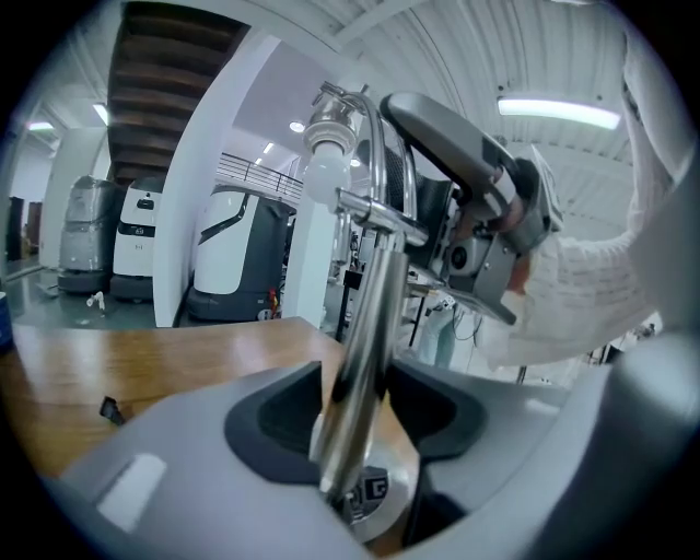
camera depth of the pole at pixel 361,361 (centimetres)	8
